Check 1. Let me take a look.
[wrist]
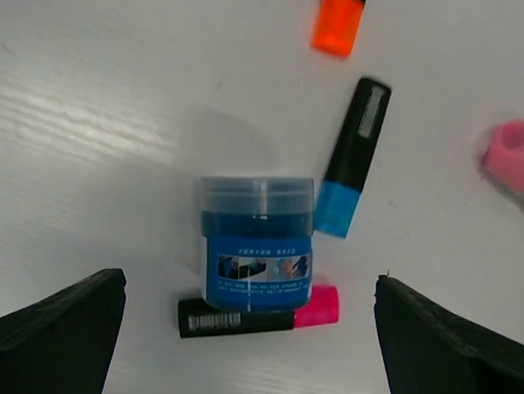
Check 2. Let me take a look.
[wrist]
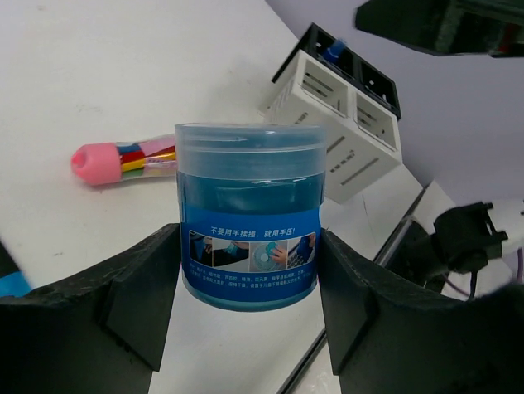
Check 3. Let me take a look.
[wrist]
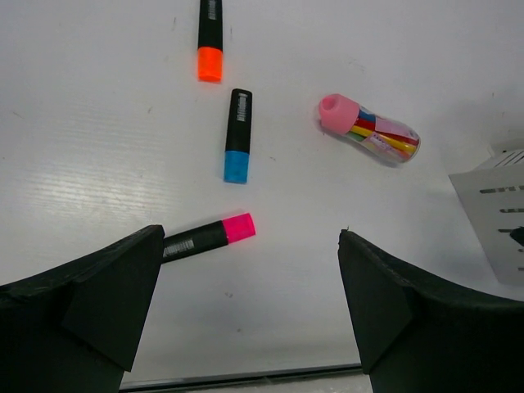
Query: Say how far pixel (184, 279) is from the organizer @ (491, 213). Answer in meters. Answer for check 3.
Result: 0.413 meters
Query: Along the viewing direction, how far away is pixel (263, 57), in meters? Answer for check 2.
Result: 0.649 meters
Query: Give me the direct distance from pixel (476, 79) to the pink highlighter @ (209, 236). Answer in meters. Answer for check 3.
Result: 0.486 meters
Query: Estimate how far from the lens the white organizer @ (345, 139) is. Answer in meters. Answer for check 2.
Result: 0.435 meters
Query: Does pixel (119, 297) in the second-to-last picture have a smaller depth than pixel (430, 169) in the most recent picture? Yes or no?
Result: yes
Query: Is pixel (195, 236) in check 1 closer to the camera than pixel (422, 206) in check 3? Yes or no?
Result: yes
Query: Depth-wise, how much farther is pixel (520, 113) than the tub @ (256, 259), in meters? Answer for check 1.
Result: 0.114 meters
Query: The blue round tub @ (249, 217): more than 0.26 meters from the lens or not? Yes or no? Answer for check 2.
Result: no
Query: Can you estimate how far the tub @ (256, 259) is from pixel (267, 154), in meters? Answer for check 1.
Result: 0.086 meters
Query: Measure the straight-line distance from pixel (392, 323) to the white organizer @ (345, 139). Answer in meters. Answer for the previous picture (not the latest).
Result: 0.397 meters
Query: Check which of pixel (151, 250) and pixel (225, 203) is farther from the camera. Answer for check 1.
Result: pixel (151, 250)
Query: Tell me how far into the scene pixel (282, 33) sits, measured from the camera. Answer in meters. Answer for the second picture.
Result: 0.752 meters
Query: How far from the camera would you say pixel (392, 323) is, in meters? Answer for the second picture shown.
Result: 0.062 meters
